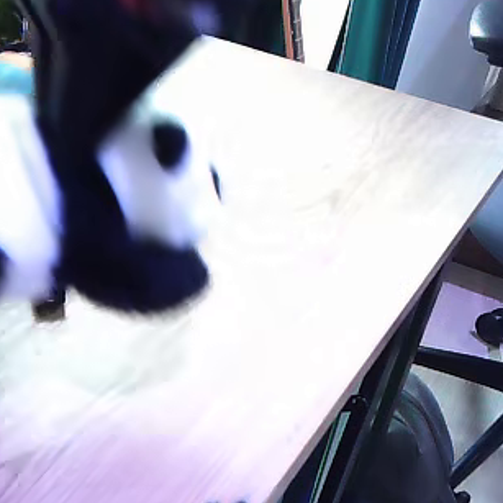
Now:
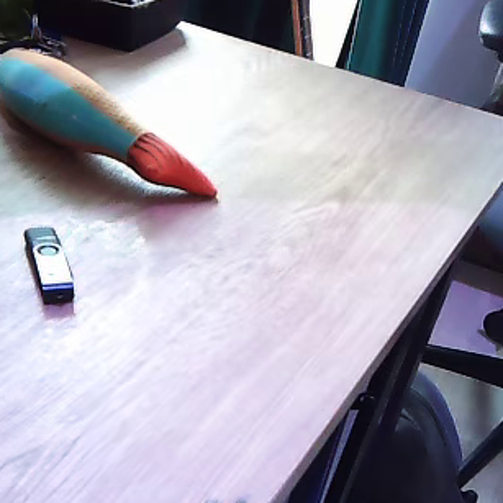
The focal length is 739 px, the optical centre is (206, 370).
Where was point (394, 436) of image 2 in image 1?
[386, 438]
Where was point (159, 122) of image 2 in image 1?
hidden
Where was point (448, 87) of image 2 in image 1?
[438, 90]
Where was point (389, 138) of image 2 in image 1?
[379, 141]
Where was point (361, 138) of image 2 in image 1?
[351, 141]
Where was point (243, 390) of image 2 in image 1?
[234, 393]
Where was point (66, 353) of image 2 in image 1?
[57, 356]
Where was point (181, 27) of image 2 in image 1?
hidden
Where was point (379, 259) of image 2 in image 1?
[370, 262]
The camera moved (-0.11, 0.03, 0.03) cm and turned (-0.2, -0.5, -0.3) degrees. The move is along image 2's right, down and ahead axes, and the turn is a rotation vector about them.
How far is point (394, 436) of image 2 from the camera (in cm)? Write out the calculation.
In image 1: (386, 438)
Lens distortion: small
Corrected for the turn = (386, 438) rotated by (0.2, 0.5, 0.3) degrees = (392, 437)
Disparity in x = 392 - 394 = -2 px, too small to triangulate
Depth by eye ≈ 97.3 cm
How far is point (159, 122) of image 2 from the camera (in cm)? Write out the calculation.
In image 1: hidden, so can't triangulate
Depth by eye ≈ 61.0 cm
